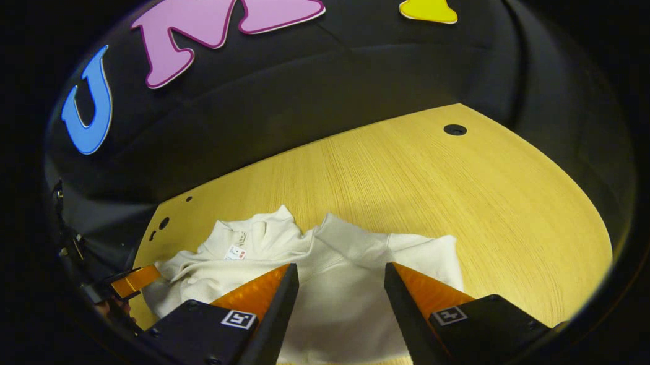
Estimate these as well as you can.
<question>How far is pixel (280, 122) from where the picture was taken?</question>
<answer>Maybe 17.3 in.</answer>
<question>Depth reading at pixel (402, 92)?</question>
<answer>Its depth is about 16.5 in.</answer>
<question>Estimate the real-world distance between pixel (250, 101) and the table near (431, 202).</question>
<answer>Roughly 16.1 in.</answer>
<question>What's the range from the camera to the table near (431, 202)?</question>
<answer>10.1 in, roughly.</answer>
